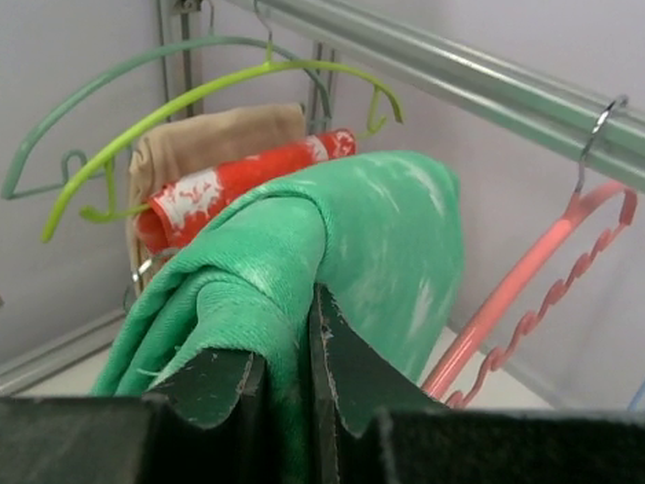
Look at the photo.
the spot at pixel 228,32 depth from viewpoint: 65.9cm
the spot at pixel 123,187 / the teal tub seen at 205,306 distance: not in the image
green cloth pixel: 279,257
